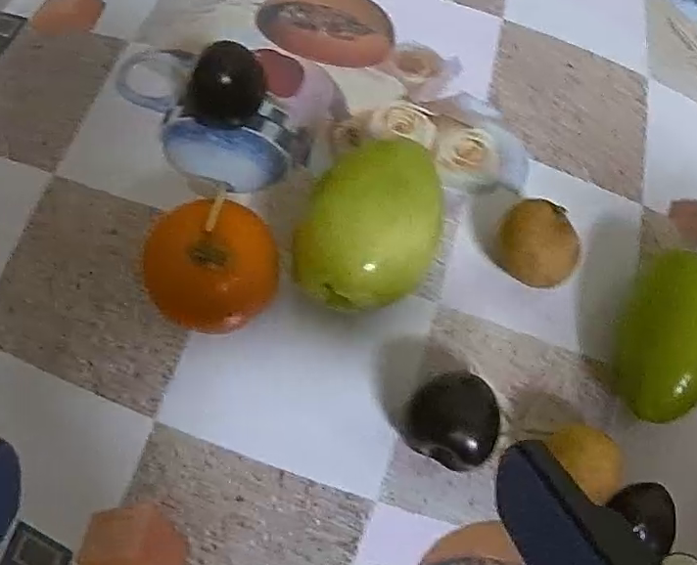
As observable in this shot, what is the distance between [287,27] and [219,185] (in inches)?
2.77

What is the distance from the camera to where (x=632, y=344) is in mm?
162

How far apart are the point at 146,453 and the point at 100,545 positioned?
1.20 inches

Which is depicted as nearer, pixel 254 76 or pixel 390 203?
pixel 390 203

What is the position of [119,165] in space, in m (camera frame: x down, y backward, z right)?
(-0.038, -0.184, -0.074)

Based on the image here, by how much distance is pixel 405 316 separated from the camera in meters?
0.18

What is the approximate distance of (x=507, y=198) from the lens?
19.3 centimetres

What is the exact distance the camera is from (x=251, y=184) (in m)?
0.19

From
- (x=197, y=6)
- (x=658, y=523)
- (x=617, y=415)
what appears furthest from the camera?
(x=197, y=6)

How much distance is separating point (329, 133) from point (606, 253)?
0.10 metres

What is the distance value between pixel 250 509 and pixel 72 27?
186mm

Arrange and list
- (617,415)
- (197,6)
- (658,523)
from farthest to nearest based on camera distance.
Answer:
(197,6) > (617,415) > (658,523)

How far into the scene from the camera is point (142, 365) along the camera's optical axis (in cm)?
16.4

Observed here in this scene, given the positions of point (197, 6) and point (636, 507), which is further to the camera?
point (197, 6)

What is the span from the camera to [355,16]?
0.21 metres

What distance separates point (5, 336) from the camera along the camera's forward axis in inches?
6.34

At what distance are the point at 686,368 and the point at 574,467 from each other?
0.141ft

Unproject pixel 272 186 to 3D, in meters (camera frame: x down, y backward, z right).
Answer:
(-0.030, -0.187, -0.024)

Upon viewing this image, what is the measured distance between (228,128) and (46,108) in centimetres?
6.9

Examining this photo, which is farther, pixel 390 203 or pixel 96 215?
pixel 96 215

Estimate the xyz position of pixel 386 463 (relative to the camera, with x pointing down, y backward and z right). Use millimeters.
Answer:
(50, -163, 11)

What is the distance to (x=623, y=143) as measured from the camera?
0.21 m

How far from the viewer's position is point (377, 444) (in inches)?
6.47
